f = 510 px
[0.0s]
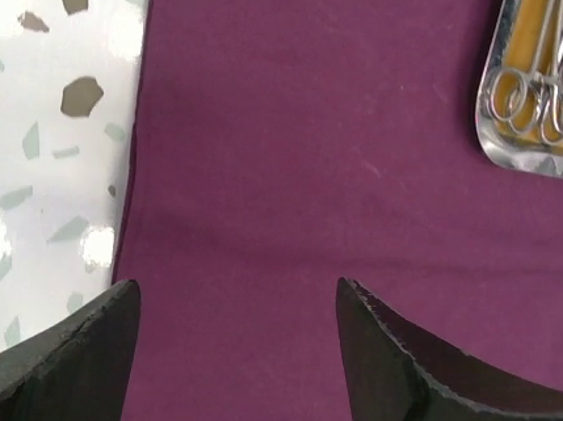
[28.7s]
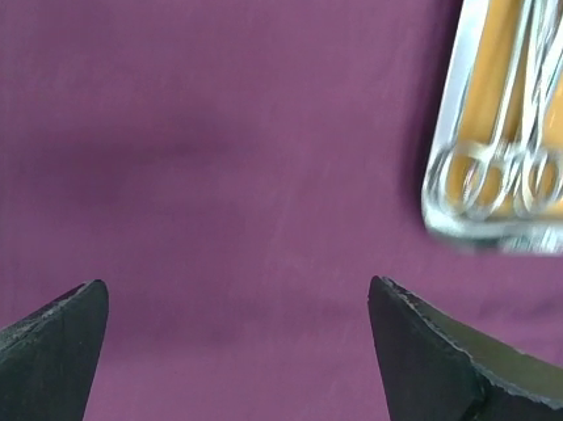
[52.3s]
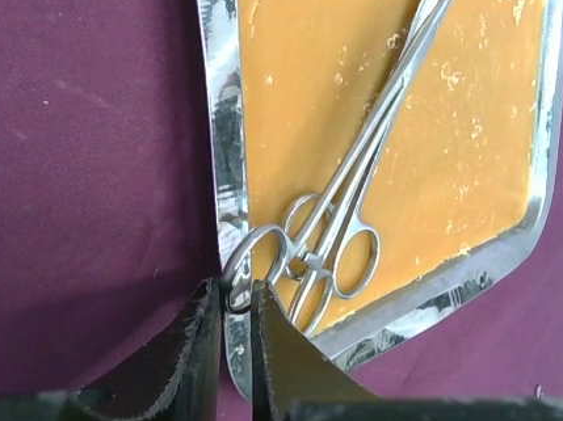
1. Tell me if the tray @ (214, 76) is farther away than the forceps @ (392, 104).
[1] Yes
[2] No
2
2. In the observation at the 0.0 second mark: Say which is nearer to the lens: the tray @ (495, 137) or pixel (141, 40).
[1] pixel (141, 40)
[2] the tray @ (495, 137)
1
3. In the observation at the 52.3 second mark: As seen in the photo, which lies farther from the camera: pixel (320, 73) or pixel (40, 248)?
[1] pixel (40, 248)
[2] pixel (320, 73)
2
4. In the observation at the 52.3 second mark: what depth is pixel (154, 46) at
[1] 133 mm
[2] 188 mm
1
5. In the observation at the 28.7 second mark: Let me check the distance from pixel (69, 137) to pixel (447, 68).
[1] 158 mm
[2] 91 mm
1
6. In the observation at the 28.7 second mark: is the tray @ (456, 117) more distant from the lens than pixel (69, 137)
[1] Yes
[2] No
1
